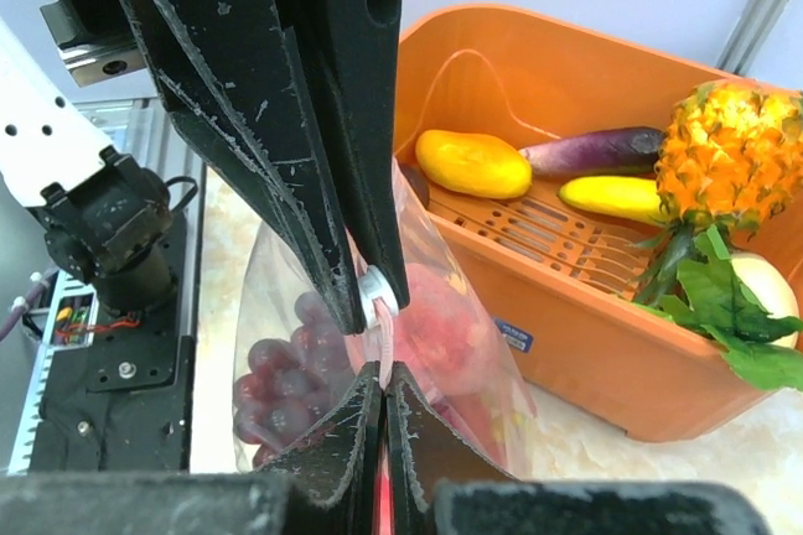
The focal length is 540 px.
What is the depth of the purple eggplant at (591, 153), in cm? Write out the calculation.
Real size ≈ 3.9 cm
Opposite edges: (591, 133), (593, 175)
Apparent size = √((593 − 591)² + (175 − 133)²) = 42 px
Depth = focal length × real size ÷ apparent size = 540 × 3.9 ÷ 42 = 50.1 cm
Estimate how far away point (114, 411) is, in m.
0.430
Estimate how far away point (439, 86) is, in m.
0.527
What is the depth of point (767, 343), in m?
0.293
